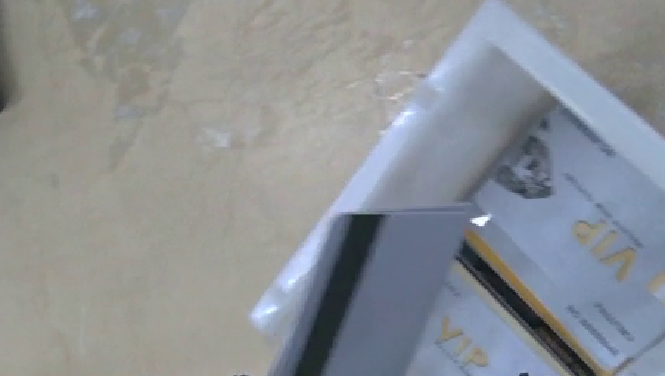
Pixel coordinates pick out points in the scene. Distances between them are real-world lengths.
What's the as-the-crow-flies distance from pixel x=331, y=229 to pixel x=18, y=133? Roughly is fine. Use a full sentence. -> The segment joining pixel x=331, y=229 and pixel x=18, y=133 has a length of 35 centimetres.
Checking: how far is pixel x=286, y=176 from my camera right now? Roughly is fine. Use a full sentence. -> As far as I can tell, pixel x=286, y=176 is 33 centimetres from the camera.
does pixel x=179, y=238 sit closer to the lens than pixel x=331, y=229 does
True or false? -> false
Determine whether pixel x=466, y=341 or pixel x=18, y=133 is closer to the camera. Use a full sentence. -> Of pixel x=466, y=341 and pixel x=18, y=133, the one in front from the camera's view is pixel x=466, y=341.
